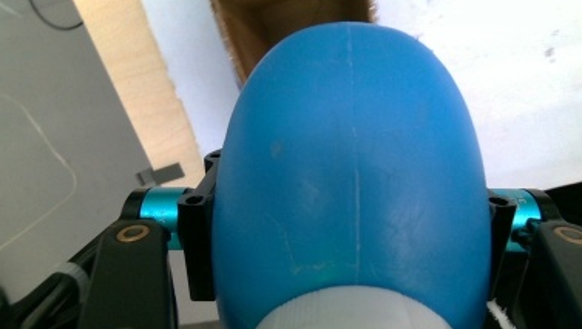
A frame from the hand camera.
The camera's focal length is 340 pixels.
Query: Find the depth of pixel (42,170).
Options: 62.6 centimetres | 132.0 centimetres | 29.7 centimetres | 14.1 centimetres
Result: 132.0 centimetres
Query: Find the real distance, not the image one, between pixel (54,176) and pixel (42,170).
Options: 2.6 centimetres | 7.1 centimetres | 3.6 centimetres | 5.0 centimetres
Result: 5.0 centimetres
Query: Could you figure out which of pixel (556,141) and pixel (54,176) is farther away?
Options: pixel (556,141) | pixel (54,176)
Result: pixel (54,176)
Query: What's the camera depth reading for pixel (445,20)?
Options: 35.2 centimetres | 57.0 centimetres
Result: 35.2 centimetres
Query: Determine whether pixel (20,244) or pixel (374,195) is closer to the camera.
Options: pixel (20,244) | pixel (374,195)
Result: pixel (374,195)
